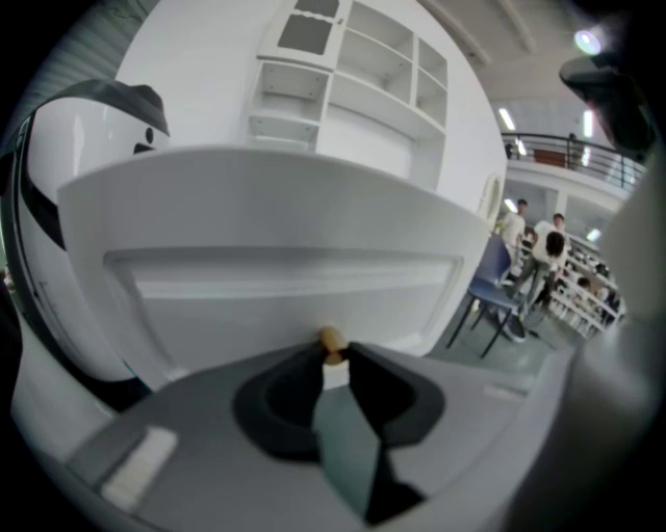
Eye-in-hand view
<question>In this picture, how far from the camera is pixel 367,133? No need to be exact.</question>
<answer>approx. 0.71 metres</answer>
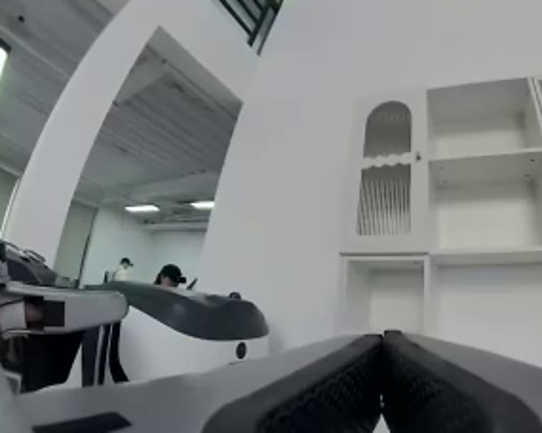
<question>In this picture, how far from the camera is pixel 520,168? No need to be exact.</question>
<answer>approx. 0.69 metres</answer>
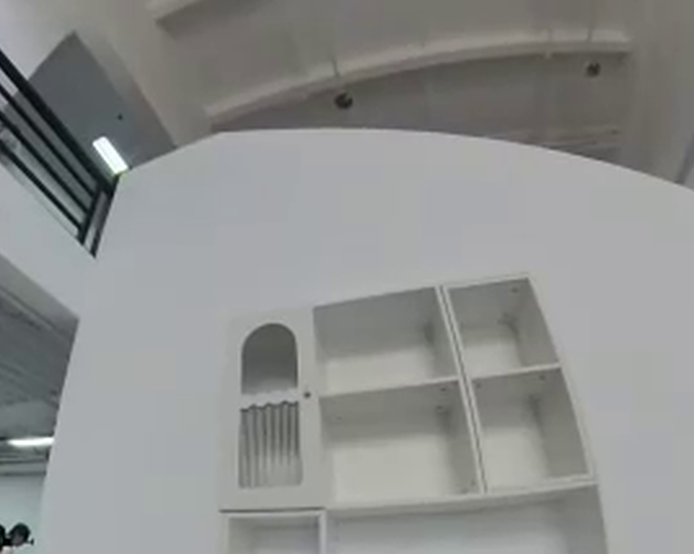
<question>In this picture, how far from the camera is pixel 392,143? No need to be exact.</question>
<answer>approx. 2.17 metres</answer>
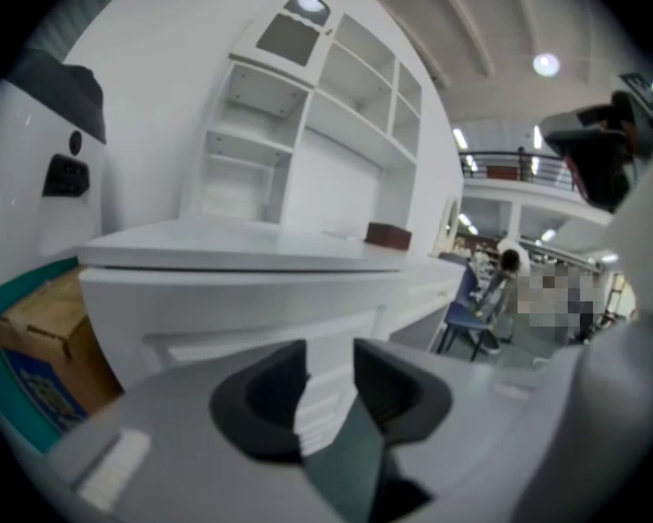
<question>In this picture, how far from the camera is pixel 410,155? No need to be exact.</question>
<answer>approx. 0.72 metres</answer>
